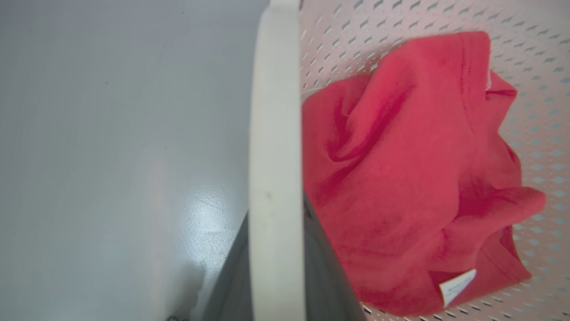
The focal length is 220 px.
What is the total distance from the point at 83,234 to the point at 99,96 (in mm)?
117

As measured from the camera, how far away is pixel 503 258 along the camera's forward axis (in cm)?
16.2

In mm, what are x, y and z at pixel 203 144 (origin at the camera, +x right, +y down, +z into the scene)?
(-70, -8, 191)

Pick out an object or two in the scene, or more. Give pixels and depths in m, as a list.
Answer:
- small white tag [456, 285]: 0.136 m
- crumpled red garment [401, 178]: 0.127 m

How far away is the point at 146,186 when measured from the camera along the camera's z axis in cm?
18.3

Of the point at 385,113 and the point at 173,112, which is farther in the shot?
the point at 173,112

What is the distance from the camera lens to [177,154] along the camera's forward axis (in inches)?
7.37

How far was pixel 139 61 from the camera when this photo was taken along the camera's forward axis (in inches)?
7.31

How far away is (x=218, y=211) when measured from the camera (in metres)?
0.190

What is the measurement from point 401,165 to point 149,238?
0.664 ft

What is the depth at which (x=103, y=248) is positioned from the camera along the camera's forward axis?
0.576ft

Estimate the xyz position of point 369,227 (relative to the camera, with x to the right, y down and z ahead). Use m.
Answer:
(0.053, 0.045, 0.131)

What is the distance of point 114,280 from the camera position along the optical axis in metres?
0.176

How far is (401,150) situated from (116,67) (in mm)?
233

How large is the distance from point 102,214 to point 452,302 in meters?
0.279

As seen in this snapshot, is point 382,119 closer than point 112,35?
Yes

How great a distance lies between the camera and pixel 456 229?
0.125 metres
